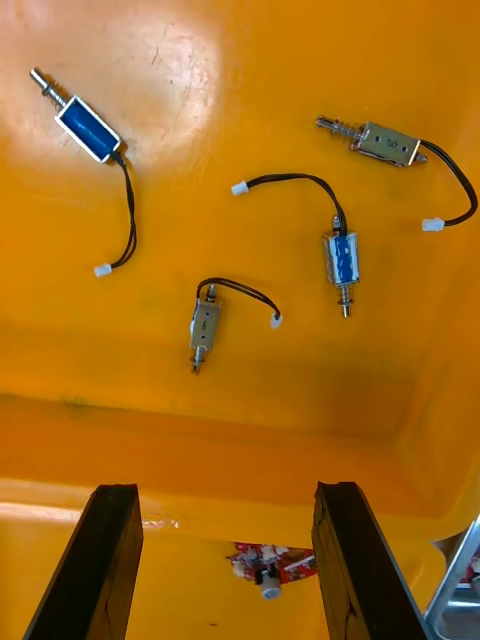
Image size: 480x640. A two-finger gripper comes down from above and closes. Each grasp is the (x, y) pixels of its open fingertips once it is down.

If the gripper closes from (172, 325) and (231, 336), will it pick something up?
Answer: Yes

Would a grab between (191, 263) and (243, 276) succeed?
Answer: No

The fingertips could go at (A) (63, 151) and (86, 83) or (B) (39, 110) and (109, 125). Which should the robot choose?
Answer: A

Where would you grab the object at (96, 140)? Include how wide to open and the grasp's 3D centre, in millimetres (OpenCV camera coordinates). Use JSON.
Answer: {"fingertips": [[57, 176], [167, 144]], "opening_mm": 62, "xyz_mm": [-63, -79, 207]}

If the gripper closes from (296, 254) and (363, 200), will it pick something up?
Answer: Yes

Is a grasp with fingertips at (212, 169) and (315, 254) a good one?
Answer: No

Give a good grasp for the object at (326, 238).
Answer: [[303, 255], [370, 234]]

